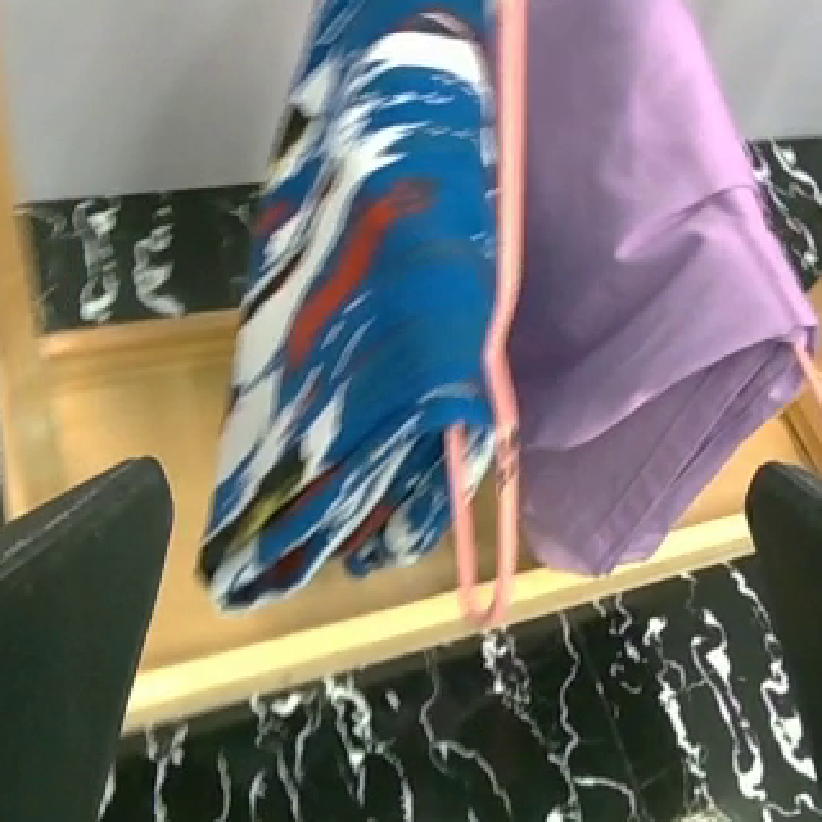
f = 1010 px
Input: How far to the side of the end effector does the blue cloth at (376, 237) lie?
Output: Something like 3.6 cm left.
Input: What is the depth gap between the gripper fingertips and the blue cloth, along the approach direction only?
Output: The blue cloth: 18.1 cm.
